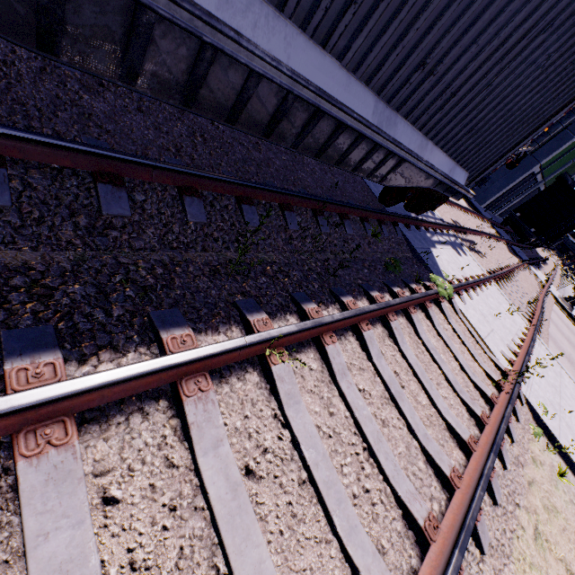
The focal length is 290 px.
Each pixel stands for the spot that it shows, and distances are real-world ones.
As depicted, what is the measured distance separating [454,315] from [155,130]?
6.24 meters

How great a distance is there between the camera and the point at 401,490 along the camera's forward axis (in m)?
2.52

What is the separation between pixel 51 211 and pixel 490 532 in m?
5.16

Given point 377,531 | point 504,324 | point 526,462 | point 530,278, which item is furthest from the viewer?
point 530,278

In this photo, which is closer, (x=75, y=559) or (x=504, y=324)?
(x=75, y=559)

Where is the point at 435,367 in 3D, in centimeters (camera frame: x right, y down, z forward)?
(221, 120, 430)

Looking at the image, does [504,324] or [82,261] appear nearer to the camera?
[82,261]

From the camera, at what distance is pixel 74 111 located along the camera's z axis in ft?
9.26

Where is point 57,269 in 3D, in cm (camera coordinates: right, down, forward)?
(-162, -12, 203)

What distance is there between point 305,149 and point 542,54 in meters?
4.01

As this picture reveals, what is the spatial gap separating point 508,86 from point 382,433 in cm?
557

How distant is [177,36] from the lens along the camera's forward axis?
2.05 metres

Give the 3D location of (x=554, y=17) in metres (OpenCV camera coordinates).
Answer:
(3.49, -3.52, 3.75)

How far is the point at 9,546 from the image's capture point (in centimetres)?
122

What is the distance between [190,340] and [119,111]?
291 cm

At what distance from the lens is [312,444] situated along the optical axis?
2.27 metres

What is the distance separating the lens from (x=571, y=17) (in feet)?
12.7

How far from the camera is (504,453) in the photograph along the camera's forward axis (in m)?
3.91

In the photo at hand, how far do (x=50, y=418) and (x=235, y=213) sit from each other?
267cm

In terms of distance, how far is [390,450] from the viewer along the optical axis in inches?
108

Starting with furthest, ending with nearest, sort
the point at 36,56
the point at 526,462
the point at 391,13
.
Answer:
the point at 526,462 > the point at 36,56 > the point at 391,13

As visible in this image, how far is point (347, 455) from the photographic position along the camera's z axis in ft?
8.18

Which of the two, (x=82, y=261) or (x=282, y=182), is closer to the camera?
(x=82, y=261)
